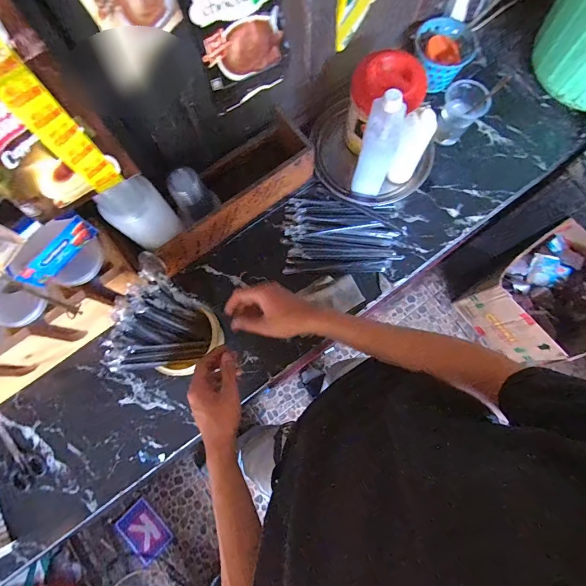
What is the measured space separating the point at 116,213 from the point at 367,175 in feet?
1.535

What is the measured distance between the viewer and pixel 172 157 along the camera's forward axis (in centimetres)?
60.5

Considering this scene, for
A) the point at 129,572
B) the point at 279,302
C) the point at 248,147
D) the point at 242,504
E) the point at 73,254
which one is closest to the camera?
the point at 242,504

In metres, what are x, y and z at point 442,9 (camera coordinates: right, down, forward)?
(0.356, -0.673, 0.812)

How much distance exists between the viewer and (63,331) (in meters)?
0.636

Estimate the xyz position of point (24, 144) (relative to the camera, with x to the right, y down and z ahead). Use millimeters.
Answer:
(-192, -106, 245)

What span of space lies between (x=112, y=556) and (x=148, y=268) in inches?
47.58

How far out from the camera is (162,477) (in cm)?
128.5

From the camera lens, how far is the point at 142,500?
1275mm

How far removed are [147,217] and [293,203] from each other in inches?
12.73

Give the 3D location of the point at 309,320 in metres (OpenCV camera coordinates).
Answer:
(0.024, 0.039, 0.492)

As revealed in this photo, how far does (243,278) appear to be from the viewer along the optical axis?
746mm

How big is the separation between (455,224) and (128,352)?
708 mm

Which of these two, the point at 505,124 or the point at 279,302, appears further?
the point at 505,124

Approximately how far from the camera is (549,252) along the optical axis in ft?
4.195

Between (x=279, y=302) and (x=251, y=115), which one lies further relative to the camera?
(x=251, y=115)

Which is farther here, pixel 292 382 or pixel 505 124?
pixel 292 382

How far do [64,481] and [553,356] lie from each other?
4.434 ft

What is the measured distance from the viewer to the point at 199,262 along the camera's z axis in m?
0.742

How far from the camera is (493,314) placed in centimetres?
122.0

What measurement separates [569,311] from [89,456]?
1589 mm

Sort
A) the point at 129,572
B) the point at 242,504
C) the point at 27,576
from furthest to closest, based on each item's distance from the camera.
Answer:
the point at 129,572
the point at 27,576
the point at 242,504

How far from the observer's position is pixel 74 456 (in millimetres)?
665
